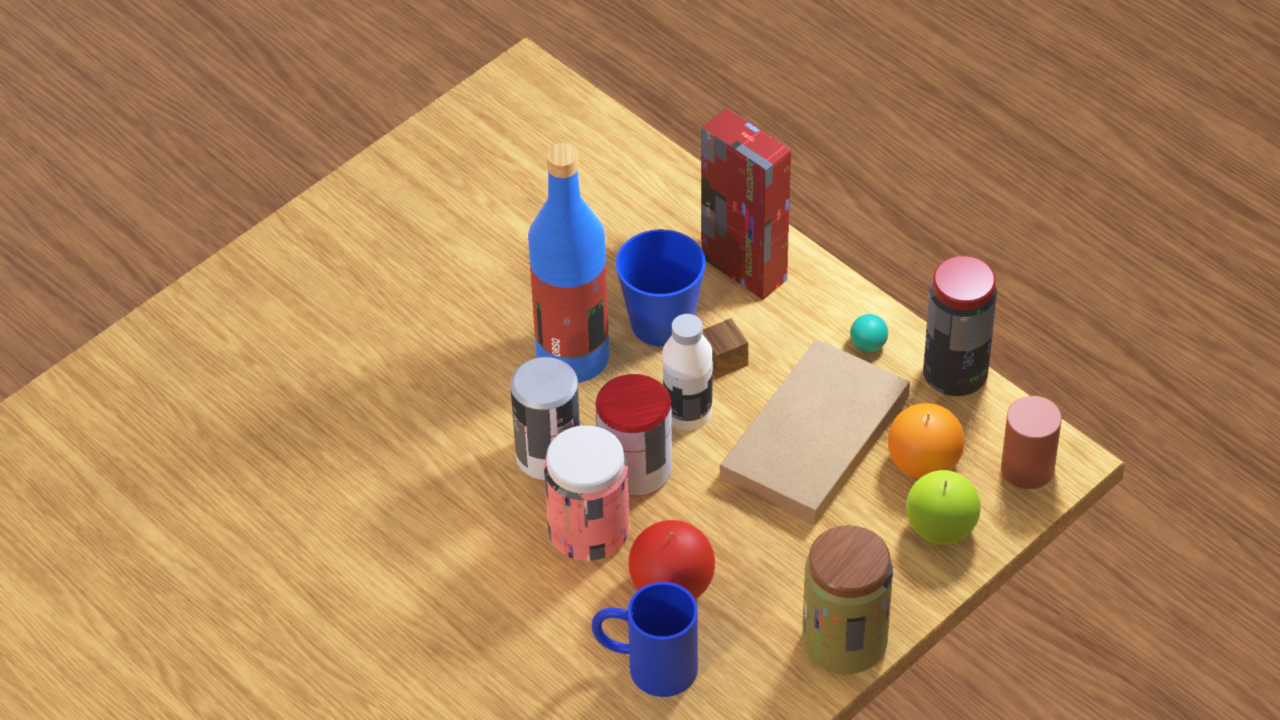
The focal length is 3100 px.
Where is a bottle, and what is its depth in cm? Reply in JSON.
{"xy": [688, 373], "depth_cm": 307.9}
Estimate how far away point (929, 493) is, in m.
3.012
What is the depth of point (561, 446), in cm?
298.2
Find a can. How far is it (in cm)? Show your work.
Location: (541, 409)
Edges: (513, 421), (578, 416)
Apparent size = √((578 − 513)² + (421 − 416)²) = 65 px
Actual size ≈ 6.5 cm
Distance from the camera = focal length × actual size / apparent size = 3100 × 6.5 / 65 = 310.0 cm
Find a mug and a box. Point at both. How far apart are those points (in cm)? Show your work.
Mug: at (657, 638), depth ≈ 287.1 cm
Box: at (814, 431), depth ≈ 311.3 cm
Offset in the image plane ≈ 24.4 cm
Depth offset = 311.3 − 287.1 = 24.2 cm
Straight-line distance = √(offset in the image plane² + depth offset²) = √(24.4² + 24.2²) = 34.4 cm
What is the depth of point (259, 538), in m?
3.072
